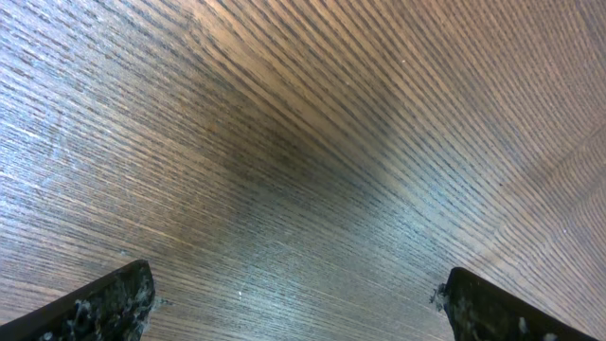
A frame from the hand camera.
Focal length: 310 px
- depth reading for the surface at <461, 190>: 0.138 metres.
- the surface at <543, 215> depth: 0.163 metres.
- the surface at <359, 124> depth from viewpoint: 0.110 metres.
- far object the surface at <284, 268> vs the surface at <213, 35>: The surface at <284, 268>.
